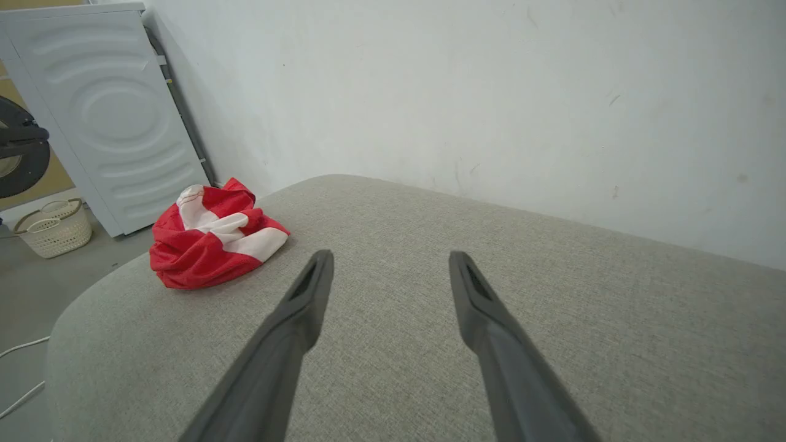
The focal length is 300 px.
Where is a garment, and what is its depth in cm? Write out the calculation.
Position in the image: (209, 240)
Opposite edges: (164, 284), (255, 197)
Apparent size = √((255 - 164)² + (284 - 197)²) = 126 px
Physical size ≈ 13.7 cm
Distance from the camera = focal length × physical size / apparent size = 300 × 13.7 / 126 = 32.6 cm
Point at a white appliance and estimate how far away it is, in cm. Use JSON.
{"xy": [105, 116], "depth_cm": 120.7}
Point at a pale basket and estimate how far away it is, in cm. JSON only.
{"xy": [51, 226], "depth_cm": 125.8}
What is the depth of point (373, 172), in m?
0.771
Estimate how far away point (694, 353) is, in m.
0.185
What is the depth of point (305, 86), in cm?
79.3
